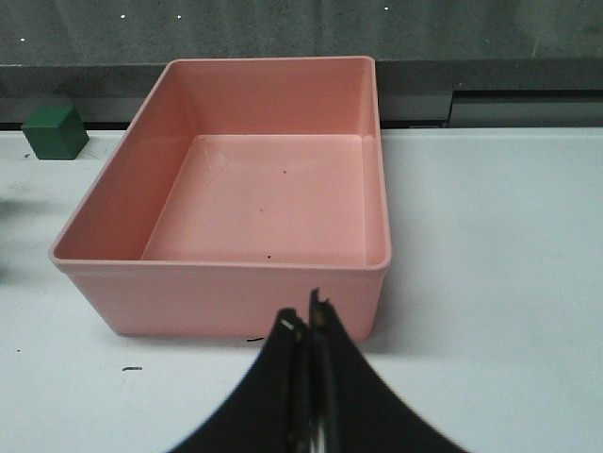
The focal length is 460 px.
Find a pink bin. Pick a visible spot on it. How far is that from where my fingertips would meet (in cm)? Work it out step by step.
Where the fingertips would meet: pixel (310, 343), depth ≈ 11.7 cm
Pink bin: pixel (237, 198), depth ≈ 50.5 cm
Forward = object depth - fingertip depth = 50.5 - 11.7 = 38.8 cm
Right of the fingertips ≈ -6.9 cm
Down from the fingertips ≈ -5.0 cm
Total distance = √(forward² + right² + down²) = √(38.8² + (-6.9)² + (-5.0)²) = 39.7 cm
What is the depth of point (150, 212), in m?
0.467
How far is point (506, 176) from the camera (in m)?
0.514
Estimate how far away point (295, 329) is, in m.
0.099
